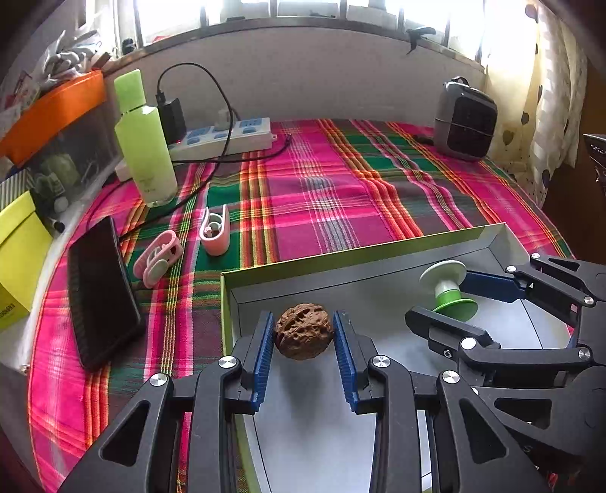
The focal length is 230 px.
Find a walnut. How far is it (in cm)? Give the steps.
Position in the image: (303, 331)
Endpoints: (275, 342), (329, 322)
Span in the image = sqrt((329 - 275)^2 + (342 - 322)^2) = 58 px
Physical span ≈ 2.7 cm
Distance = focal length * physical span / span in the image = 230 * 2.7 / 58 = 10.7 cm
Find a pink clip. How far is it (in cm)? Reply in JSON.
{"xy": [165, 250], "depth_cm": 15.8}
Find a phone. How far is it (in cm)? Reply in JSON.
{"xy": [106, 315], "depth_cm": 12.9}
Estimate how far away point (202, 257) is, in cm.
17.4
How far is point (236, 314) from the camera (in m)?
0.139
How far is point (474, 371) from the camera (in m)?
0.069
